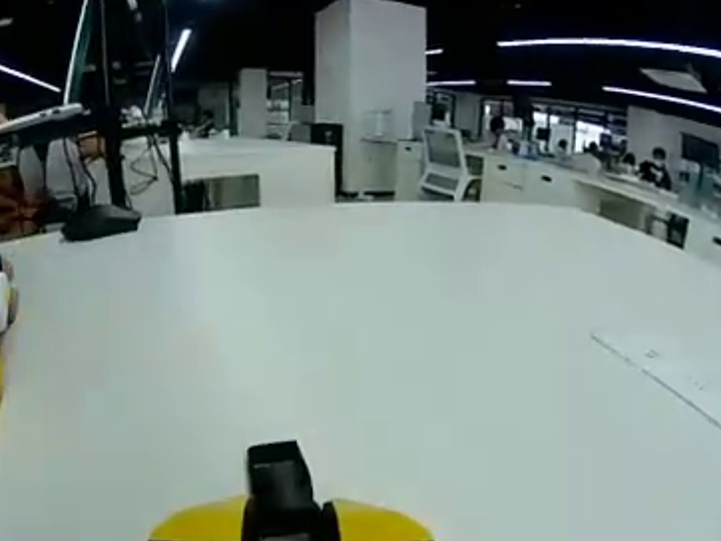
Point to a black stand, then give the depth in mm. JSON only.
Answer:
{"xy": [108, 217], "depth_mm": 434}

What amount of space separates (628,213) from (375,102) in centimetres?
319.4

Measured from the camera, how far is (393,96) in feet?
15.555

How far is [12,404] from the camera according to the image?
14.6 centimetres

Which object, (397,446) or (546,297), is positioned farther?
(546,297)

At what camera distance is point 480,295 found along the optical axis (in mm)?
317

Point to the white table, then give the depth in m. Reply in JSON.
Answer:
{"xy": [496, 345], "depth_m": 0.244}

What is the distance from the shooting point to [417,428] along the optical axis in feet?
0.553

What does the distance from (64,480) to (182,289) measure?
193 millimetres

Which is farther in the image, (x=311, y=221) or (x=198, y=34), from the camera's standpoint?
(x=198, y=34)

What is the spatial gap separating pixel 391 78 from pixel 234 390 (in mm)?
5107

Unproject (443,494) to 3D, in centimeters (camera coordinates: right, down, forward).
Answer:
(3.2, 7.9, 13.4)

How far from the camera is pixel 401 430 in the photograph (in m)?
0.167

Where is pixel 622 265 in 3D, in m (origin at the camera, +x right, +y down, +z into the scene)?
(0.330, -0.016, 0.452)

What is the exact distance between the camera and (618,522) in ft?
0.382

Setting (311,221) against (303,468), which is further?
(311,221)

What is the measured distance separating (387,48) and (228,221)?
4.890 meters

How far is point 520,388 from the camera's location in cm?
20.1

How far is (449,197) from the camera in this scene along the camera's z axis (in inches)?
125.23
